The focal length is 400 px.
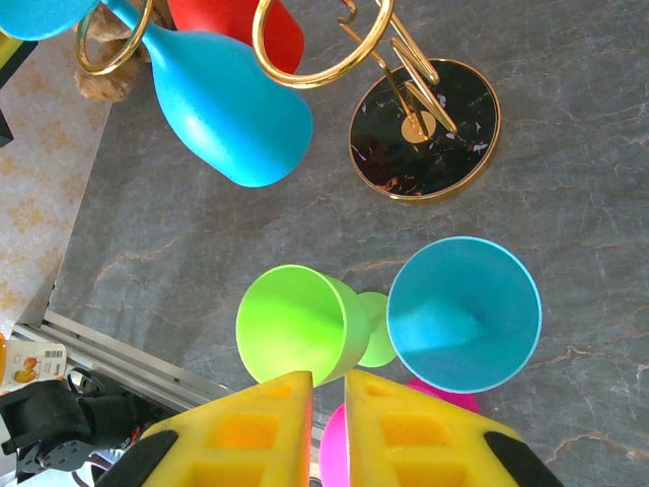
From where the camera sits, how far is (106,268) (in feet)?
1.958

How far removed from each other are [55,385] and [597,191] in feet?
1.902

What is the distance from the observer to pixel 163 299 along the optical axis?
535 mm

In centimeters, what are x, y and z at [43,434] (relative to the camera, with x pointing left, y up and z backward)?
(28.0, -19.1, -38.6)

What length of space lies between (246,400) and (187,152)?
555mm

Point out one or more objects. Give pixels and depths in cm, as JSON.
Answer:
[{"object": "counter", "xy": [568, 152], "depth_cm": 36.1}]

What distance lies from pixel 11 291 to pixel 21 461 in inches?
15.18

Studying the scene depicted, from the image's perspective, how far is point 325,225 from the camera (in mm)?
453

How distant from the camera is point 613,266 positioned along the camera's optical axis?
32.9cm

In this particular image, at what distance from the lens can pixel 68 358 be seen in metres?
0.595

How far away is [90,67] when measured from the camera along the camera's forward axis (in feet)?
0.569

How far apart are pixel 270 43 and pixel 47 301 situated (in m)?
0.664

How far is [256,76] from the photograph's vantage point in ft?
0.756

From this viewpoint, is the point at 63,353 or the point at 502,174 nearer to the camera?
the point at 502,174

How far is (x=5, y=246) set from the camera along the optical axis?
638mm

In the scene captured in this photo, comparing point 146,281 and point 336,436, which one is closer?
point 336,436

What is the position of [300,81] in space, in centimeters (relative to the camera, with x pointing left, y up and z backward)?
(0.9, 5.0, -12.4)
